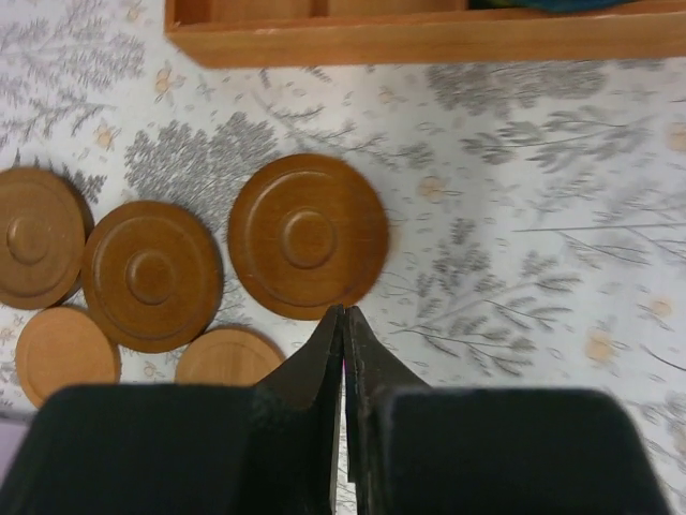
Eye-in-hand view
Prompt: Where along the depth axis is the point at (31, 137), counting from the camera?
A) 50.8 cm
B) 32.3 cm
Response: B)

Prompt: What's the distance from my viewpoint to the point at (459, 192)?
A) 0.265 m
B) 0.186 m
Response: A)

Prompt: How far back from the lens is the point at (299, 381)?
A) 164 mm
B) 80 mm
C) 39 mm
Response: B)

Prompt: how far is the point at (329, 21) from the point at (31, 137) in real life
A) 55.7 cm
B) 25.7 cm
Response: B)

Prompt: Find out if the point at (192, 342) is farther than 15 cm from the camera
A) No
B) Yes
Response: B)

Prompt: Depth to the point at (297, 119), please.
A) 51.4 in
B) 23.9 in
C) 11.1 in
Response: C)

